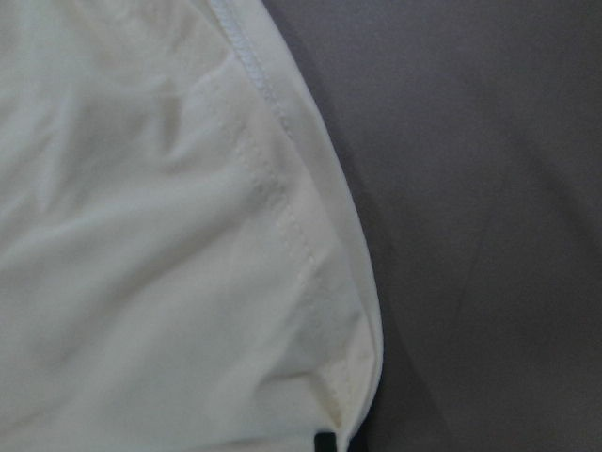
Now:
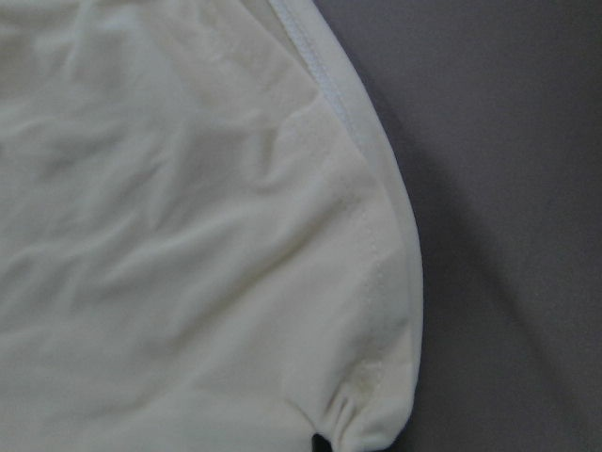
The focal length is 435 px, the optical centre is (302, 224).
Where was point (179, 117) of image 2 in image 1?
[74, 82]
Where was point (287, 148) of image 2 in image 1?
[195, 119]
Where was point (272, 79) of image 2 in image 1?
[181, 38]
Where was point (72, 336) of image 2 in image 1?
out of view
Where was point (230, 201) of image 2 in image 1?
[128, 182]
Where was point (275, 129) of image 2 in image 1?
[182, 96]
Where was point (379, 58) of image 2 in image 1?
[307, 14]
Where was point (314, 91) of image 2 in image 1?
[227, 52]
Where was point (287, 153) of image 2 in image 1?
[195, 124]
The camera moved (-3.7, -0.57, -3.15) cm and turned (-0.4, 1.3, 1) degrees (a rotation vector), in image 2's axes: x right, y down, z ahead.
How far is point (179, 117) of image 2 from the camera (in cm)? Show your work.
In image 1: (74, 82)
Lens distortion: small
Without the rotation = (74, 82) rotated by (0.4, -1.3, -1) degrees = (58, 81)
Parallax in x = 58 - 179 = -121 px
Pixels from centre = 58 - 302 = -244 px
Depth = (focal length × move right - pixels from centre × move ahead) / parallax = (435 × (-3.7) - (-244) × (-3.15)) / (-121) = (-1609.5 - 768.6) / (-121) = -2378.1 / (-121) = 19.7 cm
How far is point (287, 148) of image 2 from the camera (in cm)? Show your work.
In image 1: (195, 119)
Lens distortion: small
Without the rotation = (195, 119) rotated by (0.4, -1.3, -1) degrees = (182, 117)
Parallax in x = 182 - 287 = -105 px
Pixels from centre = 182 - 302 = -120 px
Depth = (focal length × move right - pixels from centre × move ahead) / parallax = (435 × (-3.7) - (-120) × (-3.15)) / (-105) = (-1609.5 - 378) / (-105) = -1987.5 / (-105) = 18.9 cm
